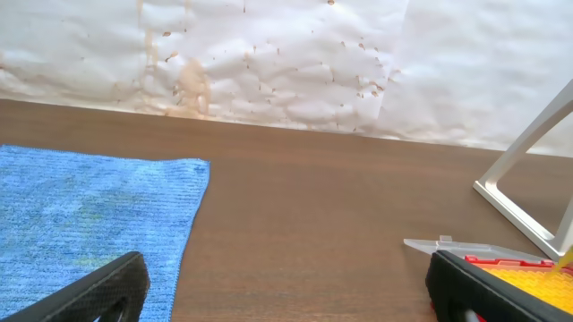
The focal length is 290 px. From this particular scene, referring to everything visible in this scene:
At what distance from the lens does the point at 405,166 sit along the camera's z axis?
54.1 cm

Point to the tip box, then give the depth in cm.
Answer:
(525, 270), 27.1 cm

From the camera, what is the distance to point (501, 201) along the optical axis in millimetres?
451

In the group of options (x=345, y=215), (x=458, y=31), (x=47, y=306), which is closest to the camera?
(x=47, y=306)

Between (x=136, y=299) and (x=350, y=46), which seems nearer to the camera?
(x=136, y=299)

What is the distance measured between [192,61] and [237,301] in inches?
17.77

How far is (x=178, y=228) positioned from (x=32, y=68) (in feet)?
1.586

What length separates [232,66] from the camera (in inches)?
22.21

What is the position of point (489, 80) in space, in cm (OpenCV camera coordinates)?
(44.1, -17.1, 60.6)

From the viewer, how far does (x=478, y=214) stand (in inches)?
17.24

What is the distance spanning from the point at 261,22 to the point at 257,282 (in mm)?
448

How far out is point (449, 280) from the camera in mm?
79

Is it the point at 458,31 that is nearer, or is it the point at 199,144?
the point at 199,144

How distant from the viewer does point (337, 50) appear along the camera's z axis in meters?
0.560

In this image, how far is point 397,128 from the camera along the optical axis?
2.110ft

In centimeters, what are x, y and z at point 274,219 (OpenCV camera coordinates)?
(-0.7, 7.3, 37.0)

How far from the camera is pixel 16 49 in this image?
1.730 ft

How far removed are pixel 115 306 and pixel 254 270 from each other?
0.737 ft
